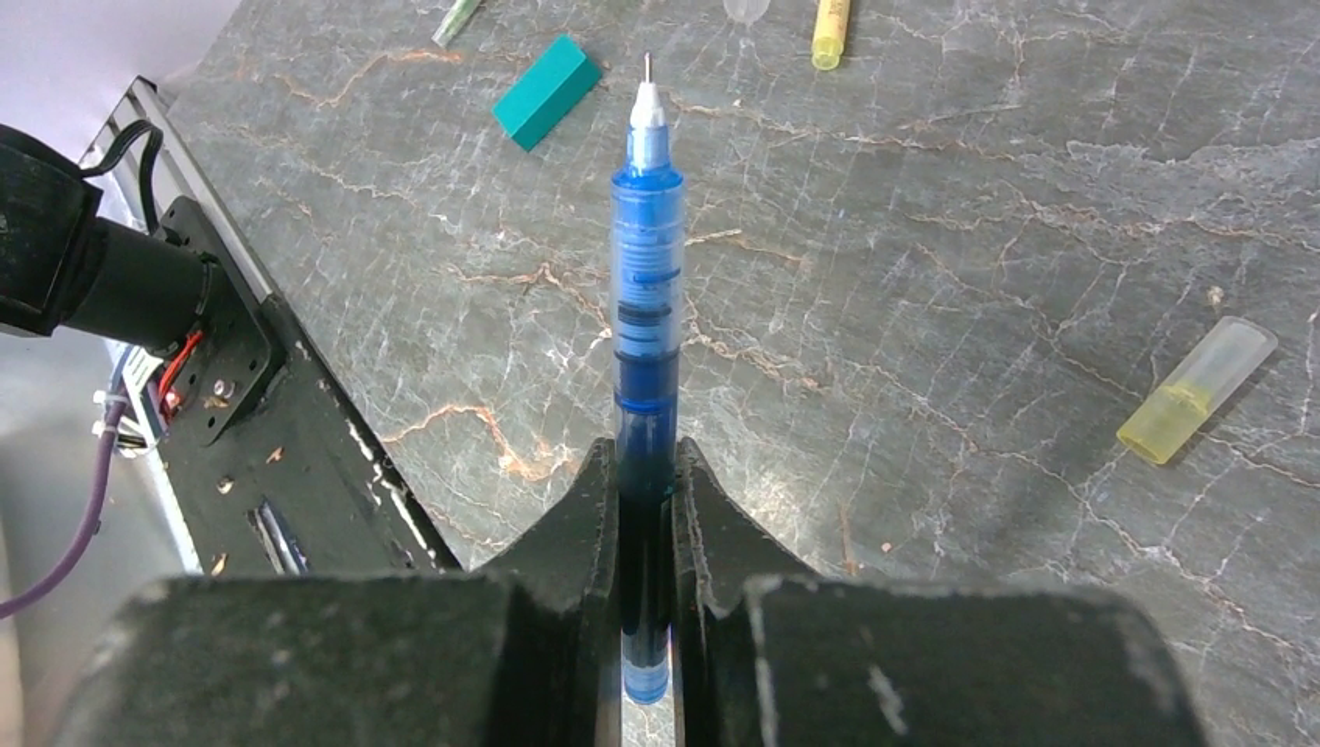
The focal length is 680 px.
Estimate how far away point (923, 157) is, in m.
0.221
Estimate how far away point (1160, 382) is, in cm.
17.5
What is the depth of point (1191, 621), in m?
0.159
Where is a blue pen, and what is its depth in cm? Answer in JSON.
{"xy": [646, 265], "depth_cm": 8.6}
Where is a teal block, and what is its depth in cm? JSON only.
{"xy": [547, 92], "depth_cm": 29.9}
